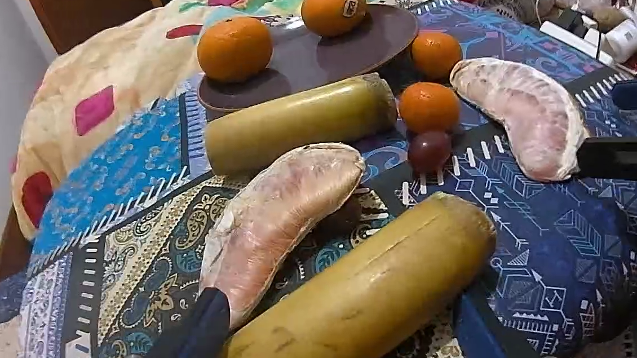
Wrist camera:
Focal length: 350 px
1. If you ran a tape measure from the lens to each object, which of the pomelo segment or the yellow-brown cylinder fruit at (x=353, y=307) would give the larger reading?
the pomelo segment
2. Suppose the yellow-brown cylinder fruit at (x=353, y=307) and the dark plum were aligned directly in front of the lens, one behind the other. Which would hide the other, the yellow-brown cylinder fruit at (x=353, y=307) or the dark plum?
the yellow-brown cylinder fruit
